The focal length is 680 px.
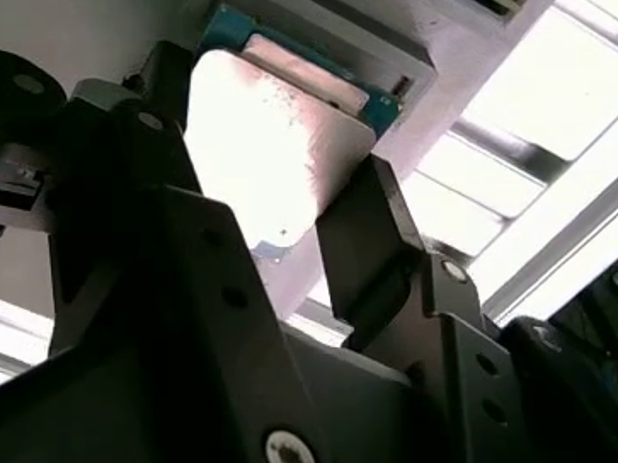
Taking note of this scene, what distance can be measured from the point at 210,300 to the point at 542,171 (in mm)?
143

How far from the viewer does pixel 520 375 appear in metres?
0.114

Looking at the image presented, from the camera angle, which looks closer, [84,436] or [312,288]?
[84,436]

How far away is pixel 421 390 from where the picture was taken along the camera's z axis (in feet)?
0.322

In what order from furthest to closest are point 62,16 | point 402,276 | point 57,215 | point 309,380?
point 62,16 > point 402,276 > point 57,215 > point 309,380

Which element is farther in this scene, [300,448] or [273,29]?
[273,29]

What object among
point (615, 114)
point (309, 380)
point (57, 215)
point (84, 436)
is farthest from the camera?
point (615, 114)

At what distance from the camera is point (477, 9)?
132mm

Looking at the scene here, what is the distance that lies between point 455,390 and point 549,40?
0.111m

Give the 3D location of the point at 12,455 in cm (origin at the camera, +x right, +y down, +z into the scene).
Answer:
(-2.7, 2.0, 6.0)

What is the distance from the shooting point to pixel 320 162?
0.153 m

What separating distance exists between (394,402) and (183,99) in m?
0.068

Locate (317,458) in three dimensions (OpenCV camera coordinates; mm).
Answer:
(1, 22, 69)

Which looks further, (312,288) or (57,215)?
(312,288)

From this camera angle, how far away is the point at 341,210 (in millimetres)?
158

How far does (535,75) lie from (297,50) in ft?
0.229

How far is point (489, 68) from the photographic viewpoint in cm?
16.7

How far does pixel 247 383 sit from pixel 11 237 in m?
0.147

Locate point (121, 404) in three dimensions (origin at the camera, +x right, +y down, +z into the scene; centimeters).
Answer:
(-2.0, 1.8, 7.1)

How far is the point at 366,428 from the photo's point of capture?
0.280 feet

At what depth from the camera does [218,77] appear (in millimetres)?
137

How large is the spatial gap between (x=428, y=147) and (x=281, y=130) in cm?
5.0

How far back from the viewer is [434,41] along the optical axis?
161mm
